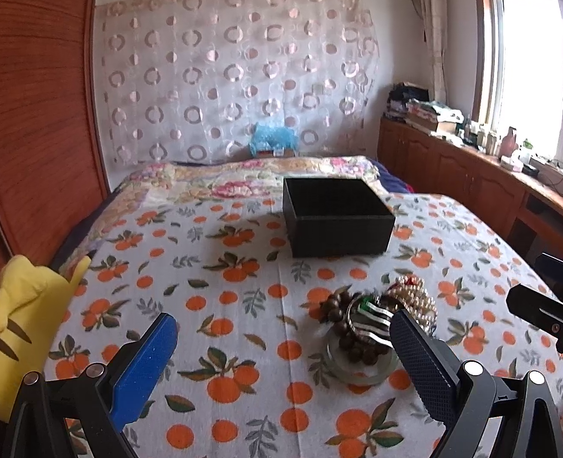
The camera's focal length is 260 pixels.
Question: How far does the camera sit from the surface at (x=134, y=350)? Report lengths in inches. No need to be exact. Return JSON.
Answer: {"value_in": 3}

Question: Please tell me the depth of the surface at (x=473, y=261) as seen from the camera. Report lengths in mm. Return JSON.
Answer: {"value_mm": 319}

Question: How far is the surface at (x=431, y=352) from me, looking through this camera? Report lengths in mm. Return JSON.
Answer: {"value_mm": 72}

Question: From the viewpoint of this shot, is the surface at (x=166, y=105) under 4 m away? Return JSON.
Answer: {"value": true}

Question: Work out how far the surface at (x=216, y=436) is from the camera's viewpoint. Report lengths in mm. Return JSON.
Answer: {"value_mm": 143}

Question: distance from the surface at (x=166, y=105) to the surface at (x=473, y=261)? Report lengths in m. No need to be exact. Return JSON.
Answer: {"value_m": 2.13}

